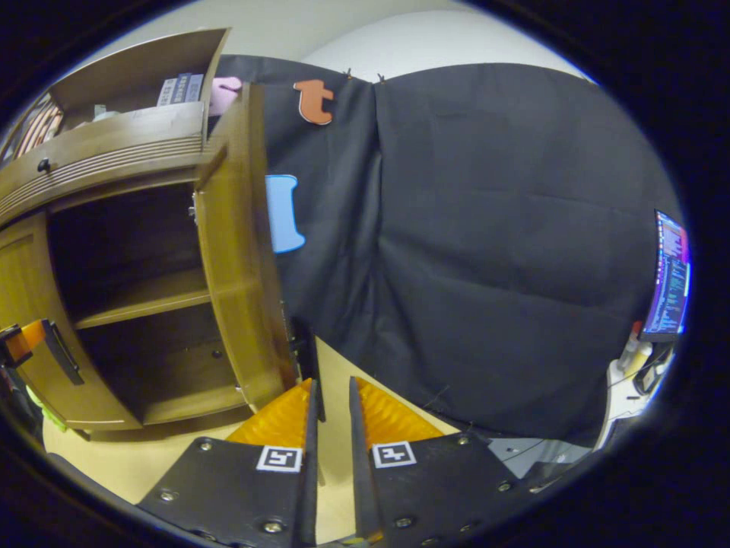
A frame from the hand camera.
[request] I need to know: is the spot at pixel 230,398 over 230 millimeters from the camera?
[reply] Yes
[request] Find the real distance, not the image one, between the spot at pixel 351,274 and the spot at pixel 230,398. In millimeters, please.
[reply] Approximately 695 millimeters.
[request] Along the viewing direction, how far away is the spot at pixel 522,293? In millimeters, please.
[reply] Around 650 millimeters.
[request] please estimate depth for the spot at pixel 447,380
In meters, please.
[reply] Approximately 0.855 meters.
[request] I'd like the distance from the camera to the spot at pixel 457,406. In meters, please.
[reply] It's 0.818 meters away.
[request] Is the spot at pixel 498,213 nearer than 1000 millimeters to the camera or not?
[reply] Yes
